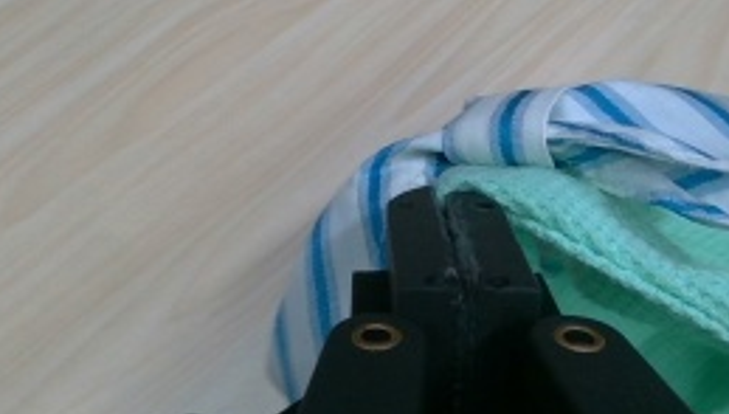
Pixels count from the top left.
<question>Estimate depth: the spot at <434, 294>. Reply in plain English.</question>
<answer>Its depth is about 3in.</answer>
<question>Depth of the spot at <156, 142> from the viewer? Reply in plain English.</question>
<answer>Close to 9in.</answer>
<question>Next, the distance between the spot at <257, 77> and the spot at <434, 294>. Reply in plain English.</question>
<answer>Estimated: 7in.</answer>
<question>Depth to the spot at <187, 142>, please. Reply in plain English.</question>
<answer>Maybe 9in.</answer>
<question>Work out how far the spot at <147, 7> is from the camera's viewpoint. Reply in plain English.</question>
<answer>Looks like 10in.</answer>
